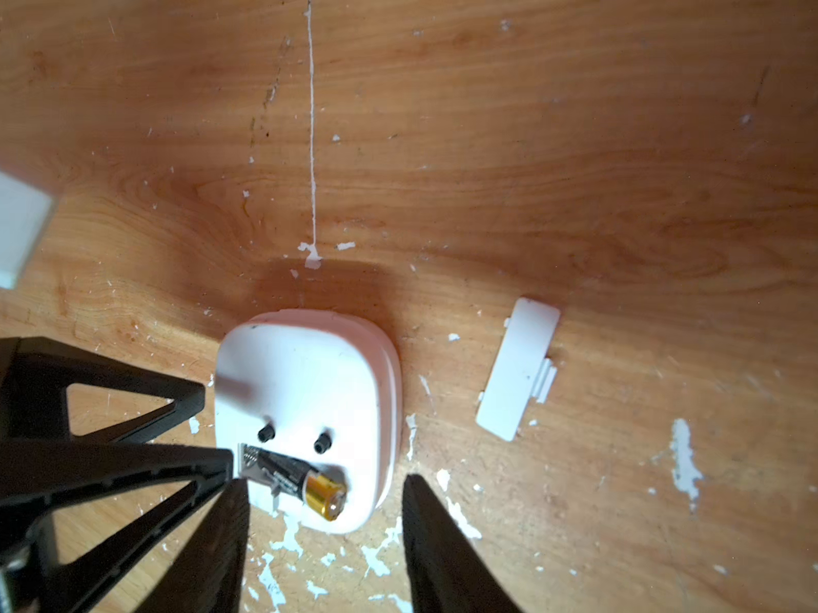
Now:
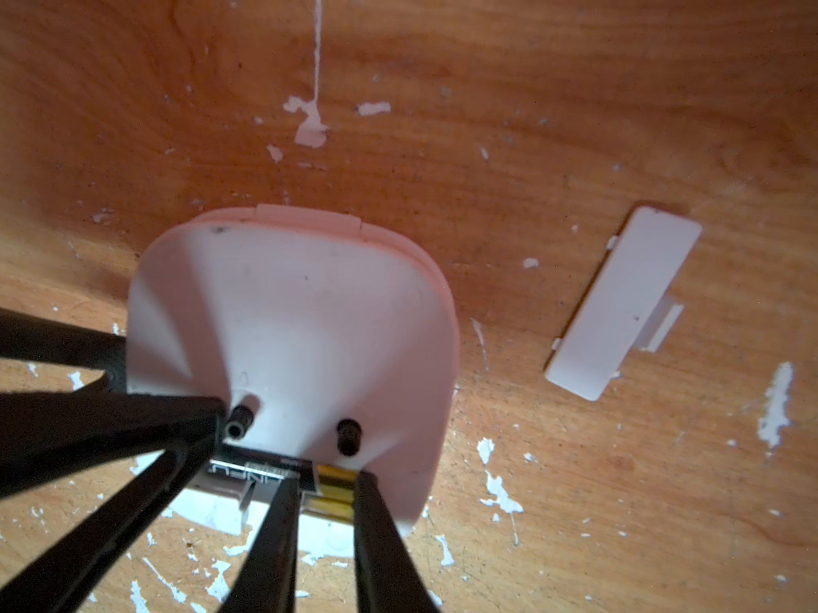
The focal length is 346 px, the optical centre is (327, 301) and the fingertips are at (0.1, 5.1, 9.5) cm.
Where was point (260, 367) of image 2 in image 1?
[278, 402]
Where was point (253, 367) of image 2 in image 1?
[274, 402]
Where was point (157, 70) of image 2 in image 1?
[236, 234]
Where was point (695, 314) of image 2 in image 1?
[586, 376]
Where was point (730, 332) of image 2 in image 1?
[620, 391]
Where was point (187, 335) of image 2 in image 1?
[241, 384]
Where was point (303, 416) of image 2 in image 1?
[300, 431]
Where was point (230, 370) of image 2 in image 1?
[262, 403]
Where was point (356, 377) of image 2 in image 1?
[327, 411]
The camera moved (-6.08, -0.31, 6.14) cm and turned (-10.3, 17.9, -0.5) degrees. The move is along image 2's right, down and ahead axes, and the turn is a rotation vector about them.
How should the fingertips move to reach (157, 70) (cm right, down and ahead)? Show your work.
In image 1: (236, 234)
Lens distortion: small
With the camera's turn undone = (236, 234) rotated by (10.3, -17.9, 0.5) degrees = (96, 148)
Shift in y = 148 - 70 = 78 px
Pixels from centre = 148 - 301 = -153 px
Depth = (focal length * move down - pixels from centre * move ahead) / shift = (346 * (-0.31) - (-153) * 6.14) / 78 = (-107.26 - (-939.42)) / 78 = 832.16 / 78 = 10.7 cm
Right of the camera ~ -5.3 cm
Down from the camera ~ -6.7 cm
Offset = (right, down, depth) - fingertips = (-5.3, -6.7, 10.7) - (0.1, 5.1, 9.5) = (-5.4, -11.8, 1.2) cm
Is that point where the fingertips would close? no
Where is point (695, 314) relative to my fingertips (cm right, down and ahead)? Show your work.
In image 1: (586, 376)
Lens distortion: small
With the camera's turn undone = (586, 376) rotated by (10.3, -17.9, 0.5) degrees = (442, 307)
Shift in x = 442 - 695 = -253 px
Pixels from centre = 442 - 327 = 115 px
Depth = (focal length * move right - pixels from centre * move ahead) / shift = (346 * (-6.08) - 115 * 6.14) / (-253) = (-2103.68 - 706.1) / (-253) = -2809.78 / (-253) = 11.1 cm
Right of the camera = (x - centre x) * depth / focal length = (695 - 327) * 11.1 / 346 = 11.8 cm
Down from the camera = (y - centre y) * depth / focal length = (314 - 301) * 11.1 / 346 = 0.4 cm
Offset = (right, down, depth) - fingertips = (11.8, 0.4, 11.1) - (0.1, 5.1, 9.5) = (11.7, -4.7, 1.6) cm
Is that point where the fingertips would close? no
